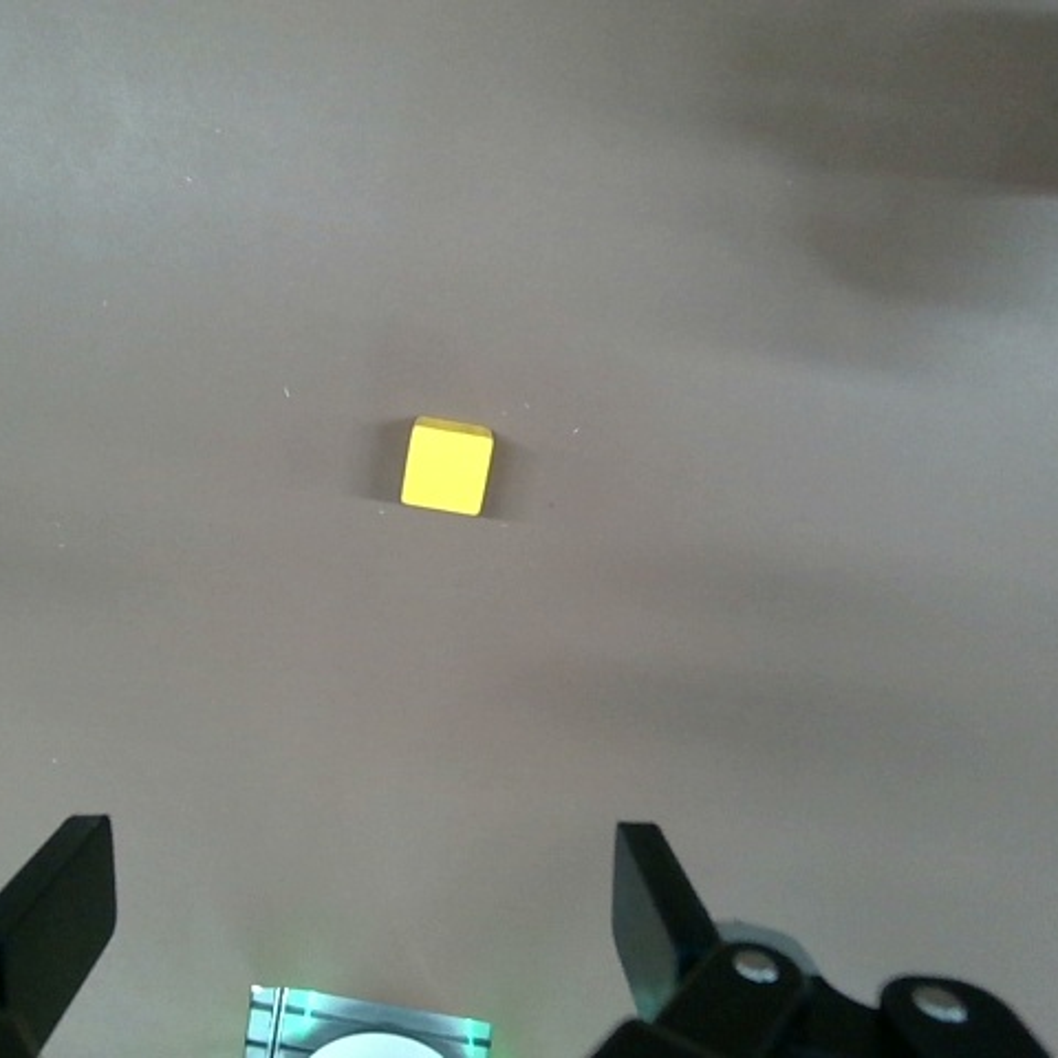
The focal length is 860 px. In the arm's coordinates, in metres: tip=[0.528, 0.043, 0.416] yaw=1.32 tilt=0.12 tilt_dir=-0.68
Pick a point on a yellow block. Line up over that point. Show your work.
Yellow block: pixel (450, 452)
Spot straight below the gripper: (434, 495)
Offset right in the picture ~ 0.010 m
Offset up in the picture ~ 0.025 m
Picture right, in the arm's axes = (cos(yaw), sin(yaw)) = (cos(1.32), sin(1.32)) = (0.248, 0.969)
Picture up, in the arm's axes = (-sin(yaw), cos(yaw)) = (-0.969, 0.248)
Move = offset right * picture right + offset up * picture up = 0.010 * (0.248, 0.969) + 0.025 * (-0.969, 0.248) = (-0.022, 0.016) m
Target = tip + move = (0.528, 0.043) + (-0.022, 0.016) = (0.506, 0.059) m
Distance to move = sqrt((-0.022)**2 + 0.016**2) = 0.027 m
Lined up to begin with (within 0.02 m)? 0.027 >= 0.02, so no
